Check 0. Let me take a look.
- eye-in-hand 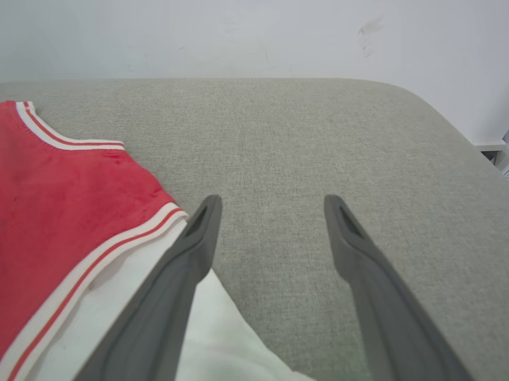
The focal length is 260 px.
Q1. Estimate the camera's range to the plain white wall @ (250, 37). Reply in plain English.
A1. The plain white wall @ (250, 37) sits 491 millimeters from the camera.

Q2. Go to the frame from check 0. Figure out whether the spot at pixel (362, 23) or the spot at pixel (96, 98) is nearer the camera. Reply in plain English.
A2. The spot at pixel (96, 98) and the spot at pixel (362, 23) differ in depth, and the closer of them is the spot at pixel (96, 98).

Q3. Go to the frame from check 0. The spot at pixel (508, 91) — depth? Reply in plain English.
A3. The range from the camera to the spot at pixel (508, 91) is 596 millimeters.

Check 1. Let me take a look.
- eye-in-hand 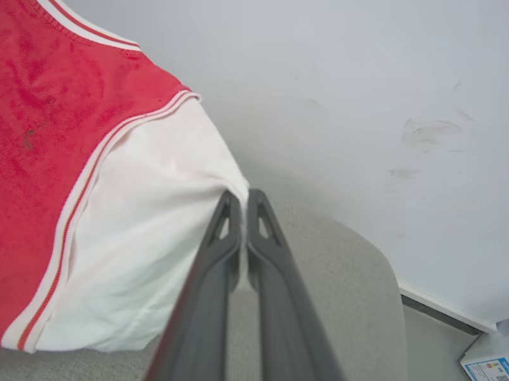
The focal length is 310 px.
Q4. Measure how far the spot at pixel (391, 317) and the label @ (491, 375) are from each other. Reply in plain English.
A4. The spot at pixel (391, 317) and the label @ (491, 375) are 580 millimeters apart.

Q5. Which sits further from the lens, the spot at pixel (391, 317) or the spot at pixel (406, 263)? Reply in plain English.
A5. In terms of distance to the camera, between the spot at pixel (406, 263) and the spot at pixel (391, 317) the larger belongs to the spot at pixel (406, 263).

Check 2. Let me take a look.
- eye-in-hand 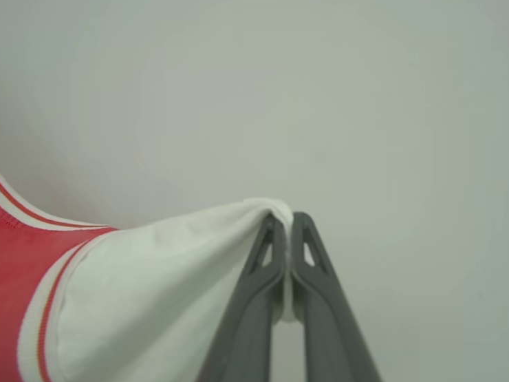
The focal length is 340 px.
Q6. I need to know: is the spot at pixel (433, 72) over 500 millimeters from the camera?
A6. no

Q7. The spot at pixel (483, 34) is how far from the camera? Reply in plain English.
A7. From the lens, the spot at pixel (483, 34) is about 244 millimeters away.

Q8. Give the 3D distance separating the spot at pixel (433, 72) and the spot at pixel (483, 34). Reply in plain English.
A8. distance from the spot at pixel (433, 72) to the spot at pixel (483, 34) is roughly 45 millimeters

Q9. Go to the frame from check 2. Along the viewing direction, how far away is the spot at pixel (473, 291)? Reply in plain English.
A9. Seen from the camera, the spot at pixel (473, 291) lies at a depth of 274 millimeters.

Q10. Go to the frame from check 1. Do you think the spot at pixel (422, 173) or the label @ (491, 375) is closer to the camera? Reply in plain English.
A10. Of the spot at pixel (422, 173) and the label @ (491, 375), the one in front from the camera's view is the spot at pixel (422, 173).

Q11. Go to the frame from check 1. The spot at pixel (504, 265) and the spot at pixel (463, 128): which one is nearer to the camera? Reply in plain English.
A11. From the camera's viewpoint, the closer of the spot at pixel (504, 265) and the spot at pixel (463, 128) is the spot at pixel (463, 128).

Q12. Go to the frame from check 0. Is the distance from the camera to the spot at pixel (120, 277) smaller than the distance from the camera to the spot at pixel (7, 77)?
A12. yes

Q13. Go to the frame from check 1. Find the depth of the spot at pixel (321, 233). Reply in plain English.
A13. The distance from the camera to the spot at pixel (321, 233) comes out to 453 millimeters.

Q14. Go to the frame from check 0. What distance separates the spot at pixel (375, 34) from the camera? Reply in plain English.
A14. Seen from the camera, the spot at pixel (375, 34) lies at a depth of 494 millimeters.

